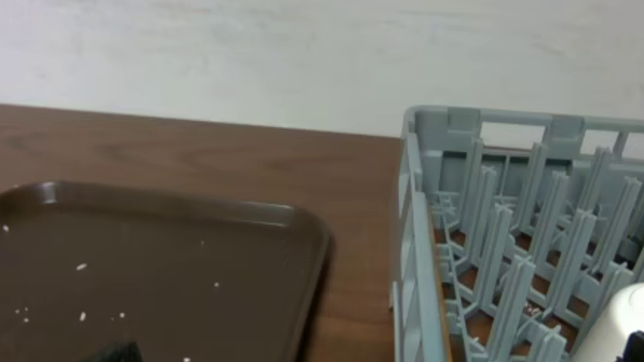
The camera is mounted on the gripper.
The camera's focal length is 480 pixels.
How far from the camera would you say the point at (579,309) is (mm)? Roughly is fine. Number only.
334
Work out how much farther the point at (440,93) lies from the camera than the point at (542,160) does. (Unit: mm) Roughly is fine. Number only.
174
Tell me how far into the scene the point at (436,139) sits, measured from the camera. (Unit: mm) Roughly is fine. Number only.
440
Is the point at (268,55) less than 300 mm away from where the picture was taken? Yes or no?
no
Camera distance of the point at (36,154) (mm)? Roughly is fine. Number only.
560
The point at (412,132) is less than 200 mm from camera, true? Yes or no?
no
